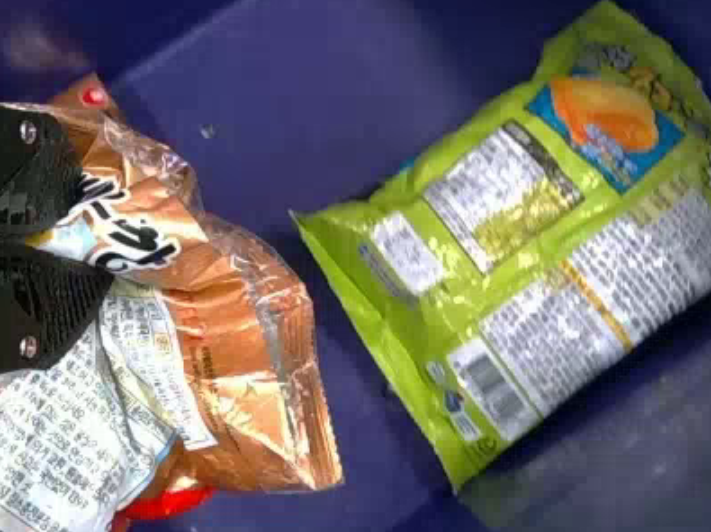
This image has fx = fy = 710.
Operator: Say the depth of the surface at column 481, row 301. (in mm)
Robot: approximately 258mm
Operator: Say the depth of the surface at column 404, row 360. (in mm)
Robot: approximately 270mm
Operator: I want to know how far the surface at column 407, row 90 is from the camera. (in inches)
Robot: approximately 11.4in
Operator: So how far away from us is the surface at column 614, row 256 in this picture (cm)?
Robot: approximately 25.7cm
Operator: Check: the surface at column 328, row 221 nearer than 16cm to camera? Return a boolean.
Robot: false
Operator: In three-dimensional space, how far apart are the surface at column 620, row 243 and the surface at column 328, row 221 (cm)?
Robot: approximately 10.7cm
